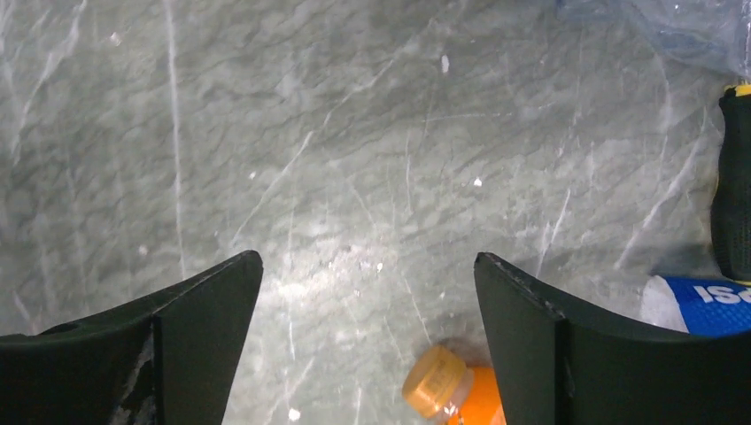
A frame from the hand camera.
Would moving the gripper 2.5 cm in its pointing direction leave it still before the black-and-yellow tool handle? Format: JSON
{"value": true}
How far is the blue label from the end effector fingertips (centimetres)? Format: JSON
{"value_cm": 18.0}
